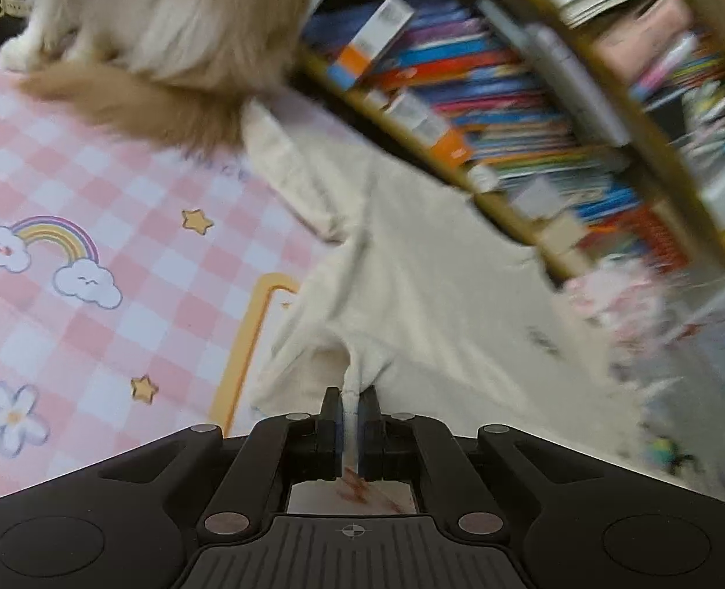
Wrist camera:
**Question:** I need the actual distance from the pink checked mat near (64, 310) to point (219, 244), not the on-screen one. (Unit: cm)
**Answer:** 12.8 cm

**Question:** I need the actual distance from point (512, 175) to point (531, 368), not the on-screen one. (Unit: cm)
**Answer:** 35.0 cm

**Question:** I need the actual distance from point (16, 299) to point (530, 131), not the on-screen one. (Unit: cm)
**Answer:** 70.3 cm

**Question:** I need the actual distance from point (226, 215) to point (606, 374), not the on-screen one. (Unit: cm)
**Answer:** 68.0 cm

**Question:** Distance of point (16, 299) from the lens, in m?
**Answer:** 0.180 m

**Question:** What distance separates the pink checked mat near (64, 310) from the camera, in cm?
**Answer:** 19.7 cm

